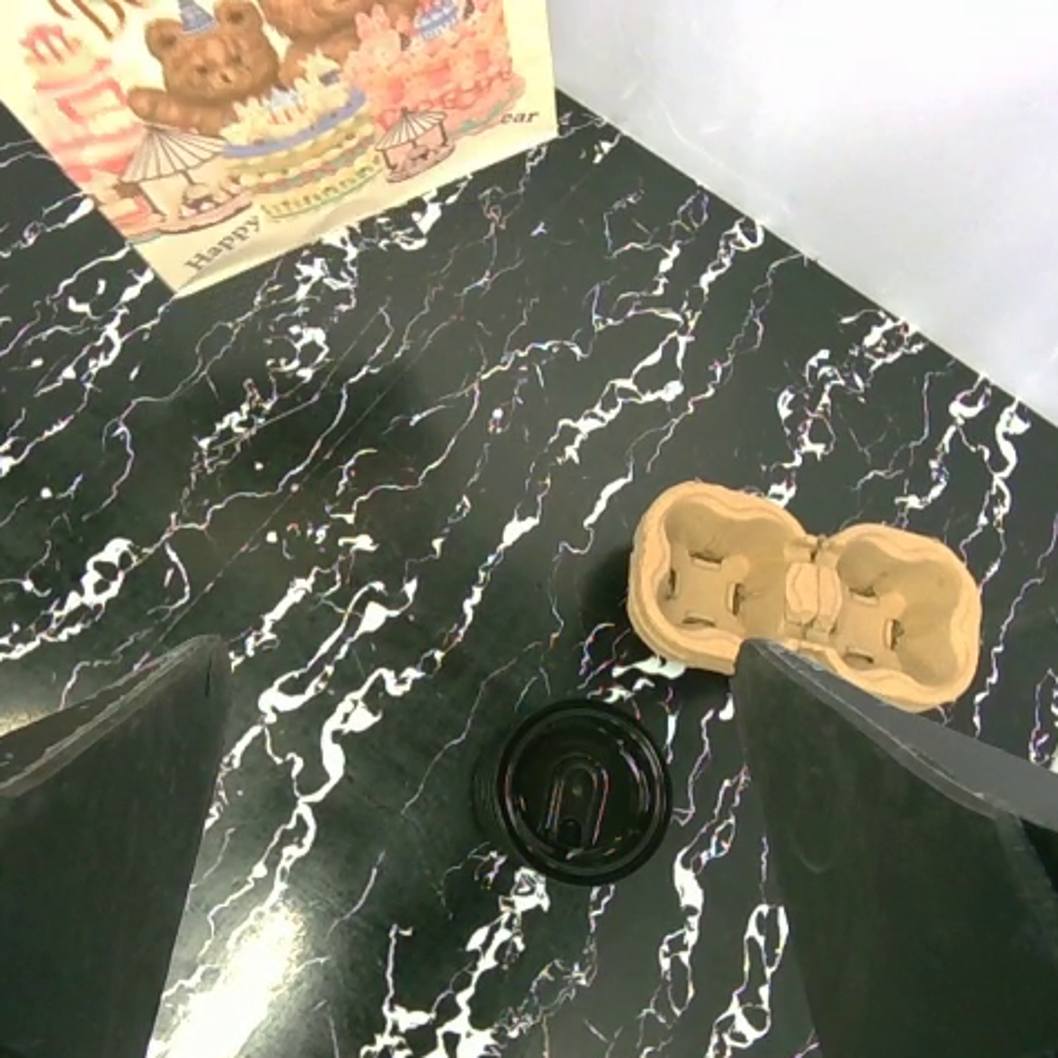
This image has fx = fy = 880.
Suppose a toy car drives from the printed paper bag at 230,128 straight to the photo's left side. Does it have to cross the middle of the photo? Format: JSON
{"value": "no"}
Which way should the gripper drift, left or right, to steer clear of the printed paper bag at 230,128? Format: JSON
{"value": "right"}
